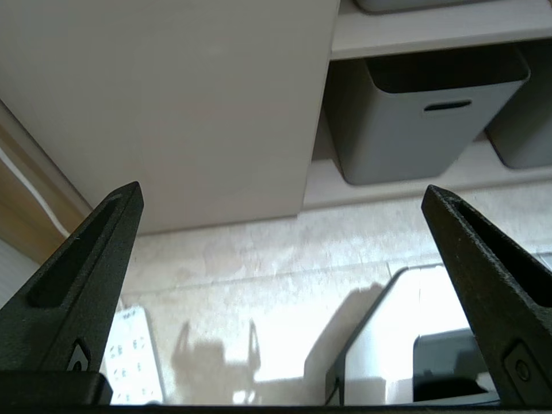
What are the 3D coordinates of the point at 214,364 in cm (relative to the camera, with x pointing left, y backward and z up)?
(12.5, -74.5, -31.9)

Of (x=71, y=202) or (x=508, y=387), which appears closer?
(x=508, y=387)

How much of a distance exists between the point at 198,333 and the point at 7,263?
0.377 meters

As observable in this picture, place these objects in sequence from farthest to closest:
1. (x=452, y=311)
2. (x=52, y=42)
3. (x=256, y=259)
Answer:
(x=256, y=259) → (x=452, y=311) → (x=52, y=42)

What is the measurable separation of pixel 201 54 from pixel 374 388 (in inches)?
18.88

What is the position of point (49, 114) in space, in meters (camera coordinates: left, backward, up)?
(0.302, -0.477, 0.123)

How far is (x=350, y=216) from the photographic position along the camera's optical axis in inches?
35.14

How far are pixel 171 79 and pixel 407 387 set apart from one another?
510mm

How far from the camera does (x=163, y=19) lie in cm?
39.3

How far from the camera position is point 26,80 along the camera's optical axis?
425 mm

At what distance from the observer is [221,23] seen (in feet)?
1.346

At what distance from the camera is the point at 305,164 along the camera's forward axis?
694mm

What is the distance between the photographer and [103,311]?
8.8cm

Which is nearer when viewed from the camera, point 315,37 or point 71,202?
point 315,37

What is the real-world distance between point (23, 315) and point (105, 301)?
0.023 m

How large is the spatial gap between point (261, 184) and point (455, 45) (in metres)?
0.386

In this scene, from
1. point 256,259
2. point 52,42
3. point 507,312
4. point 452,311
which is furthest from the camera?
point 256,259

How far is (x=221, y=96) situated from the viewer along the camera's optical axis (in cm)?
50.8

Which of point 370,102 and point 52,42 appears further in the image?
point 370,102

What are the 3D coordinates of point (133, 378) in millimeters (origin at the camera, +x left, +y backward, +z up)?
(276, -700, -331)

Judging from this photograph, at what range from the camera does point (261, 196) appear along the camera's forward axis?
2.540 feet

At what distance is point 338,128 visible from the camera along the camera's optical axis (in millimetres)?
847

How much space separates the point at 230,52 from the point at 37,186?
0.341m
